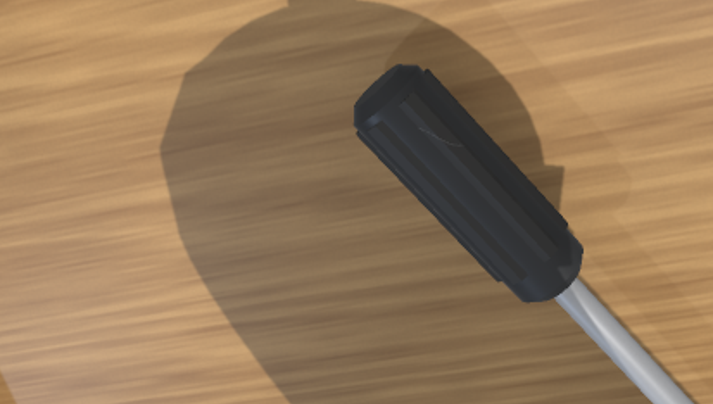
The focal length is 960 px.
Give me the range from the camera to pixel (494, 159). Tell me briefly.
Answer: The camera is separated from pixel (494, 159) by 21.7 cm.
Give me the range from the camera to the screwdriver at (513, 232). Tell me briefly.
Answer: The camera is separated from the screwdriver at (513, 232) by 21.7 cm.
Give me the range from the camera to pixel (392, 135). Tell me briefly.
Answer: The camera is separated from pixel (392, 135) by 21.1 cm.
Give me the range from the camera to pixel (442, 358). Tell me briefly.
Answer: The camera is separated from pixel (442, 358) by 25.8 cm.
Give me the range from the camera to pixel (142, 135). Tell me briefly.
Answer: The camera is separated from pixel (142, 135) by 24.4 cm.
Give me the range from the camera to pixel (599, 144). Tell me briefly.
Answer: The camera is separated from pixel (599, 144) by 22.5 cm.
